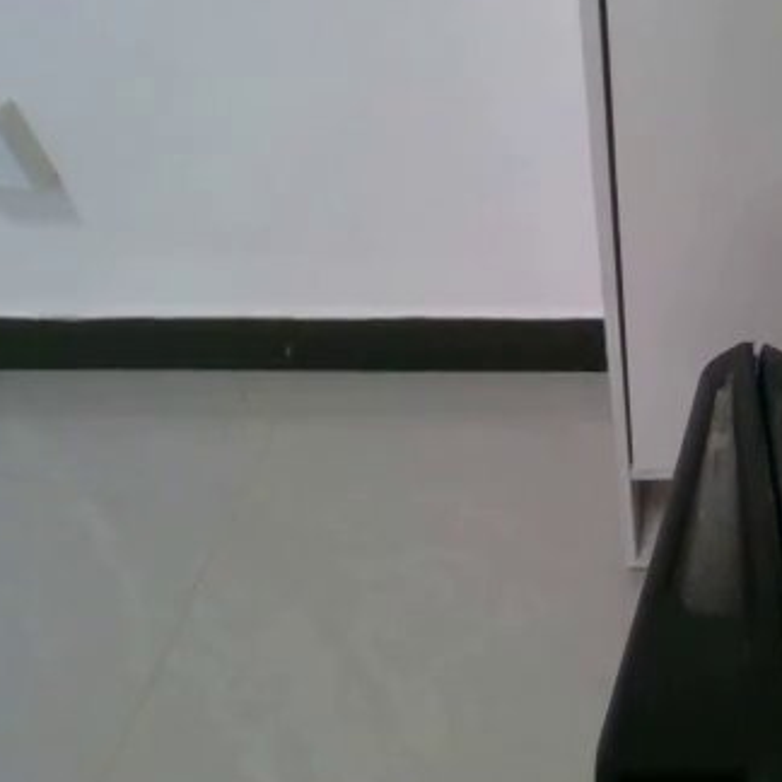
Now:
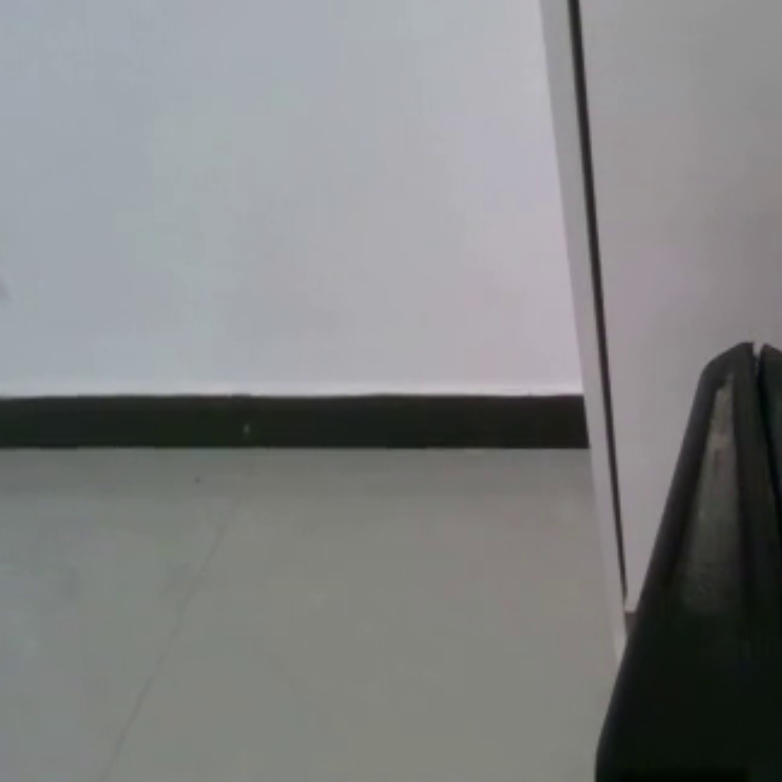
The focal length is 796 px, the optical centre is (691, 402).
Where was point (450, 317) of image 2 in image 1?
[476, 241]
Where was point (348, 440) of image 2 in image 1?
[380, 361]
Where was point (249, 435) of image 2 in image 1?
[290, 357]
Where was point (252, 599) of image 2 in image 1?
[298, 494]
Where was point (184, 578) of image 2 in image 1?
[237, 477]
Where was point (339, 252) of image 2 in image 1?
[379, 179]
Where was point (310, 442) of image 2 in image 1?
[345, 363]
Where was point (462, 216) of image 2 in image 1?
[490, 145]
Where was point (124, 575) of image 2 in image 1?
[182, 475]
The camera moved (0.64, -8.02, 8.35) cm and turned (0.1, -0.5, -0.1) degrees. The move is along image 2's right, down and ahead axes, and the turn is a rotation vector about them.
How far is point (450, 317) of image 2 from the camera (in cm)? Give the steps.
Match in image 1: (476, 241)
Lens distortion: small
Corrected for the turn = (476, 241) rotated by (-0.1, 0.5, 0.1) degrees = (484, 242)
Shift in y = 242 - 317 = -75 px
Pixels from centre = 242 - 402 = -160 px
Depth = (focal length * move down - pixels from centre * move ahead) / shift = (796 * (-8.02) - (-160) * 8.35) / (-75) = (-6383.92 - (-1336)) / (-75) = -5047.92 / (-75) = 67.3 cm
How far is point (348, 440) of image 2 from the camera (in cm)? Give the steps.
Match in image 1: (380, 361)
Lens distortion: small
Corrected for the turn = (380, 361) rotated by (-0.1, 0.5, 0.1) degrees = (388, 362)
Shift in y = 362 - 440 = -78 px
Pixels from centre = 362 - 402 = -40 px
Depth = (focal length * move down - pixels from centre * move ahead) / shift = (796 * (-8.02) - (-40) * 8.35) / (-78) = (-6383.92 - (-334)) / (-78) = -6049.92 / (-78) = 77.6 cm
